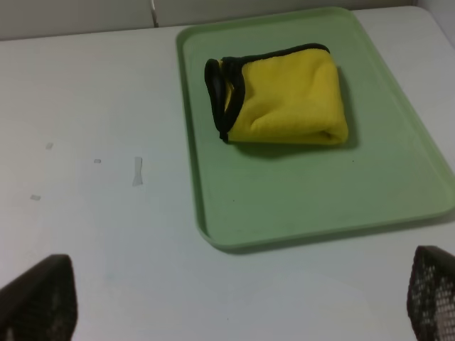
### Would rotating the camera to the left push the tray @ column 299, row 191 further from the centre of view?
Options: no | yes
yes

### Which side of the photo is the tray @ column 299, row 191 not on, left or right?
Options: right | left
left

